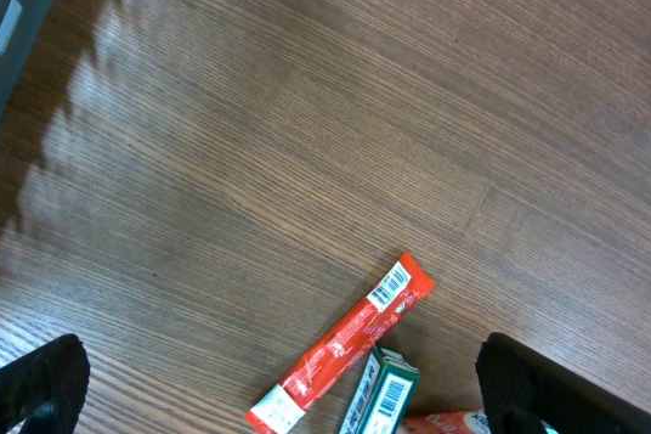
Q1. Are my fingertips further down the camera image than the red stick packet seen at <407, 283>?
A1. Yep.

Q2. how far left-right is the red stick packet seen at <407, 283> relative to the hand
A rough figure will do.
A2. 3 in to the right or so.

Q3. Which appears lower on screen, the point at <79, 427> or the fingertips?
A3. The point at <79, 427> is lower in the shot.

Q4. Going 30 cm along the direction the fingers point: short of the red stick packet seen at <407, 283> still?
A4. nope

